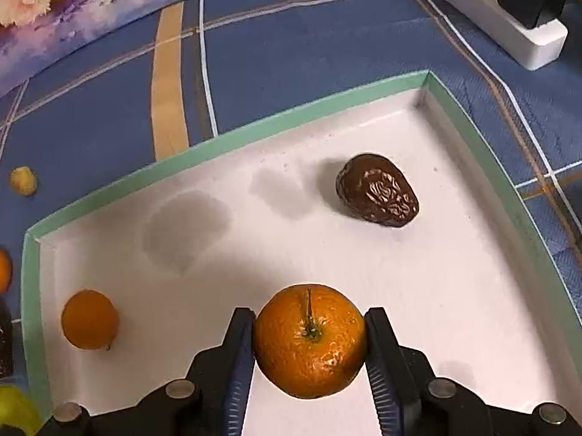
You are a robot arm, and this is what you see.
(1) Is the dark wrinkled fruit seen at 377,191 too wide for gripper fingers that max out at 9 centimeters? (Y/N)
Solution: N
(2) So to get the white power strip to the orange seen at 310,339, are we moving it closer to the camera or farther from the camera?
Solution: closer
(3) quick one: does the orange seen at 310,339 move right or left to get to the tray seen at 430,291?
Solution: right
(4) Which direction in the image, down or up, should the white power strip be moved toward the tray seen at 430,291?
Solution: down
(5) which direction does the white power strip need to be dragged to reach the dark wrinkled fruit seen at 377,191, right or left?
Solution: left
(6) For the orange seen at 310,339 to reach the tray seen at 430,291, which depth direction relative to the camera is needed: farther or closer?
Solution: farther
